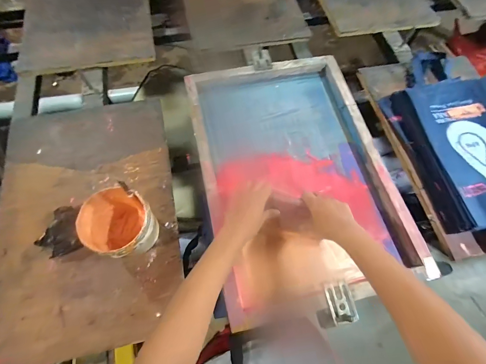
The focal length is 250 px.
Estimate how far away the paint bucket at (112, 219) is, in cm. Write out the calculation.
Edge pixels: (75, 223), (158, 223)
Physical span ~ 17.1 cm
Apparent span = 158 - 75 = 83 px
Distance from the camera = focal length * physical span / apparent span = 250 * 17.1 / 83 = 51.5 cm
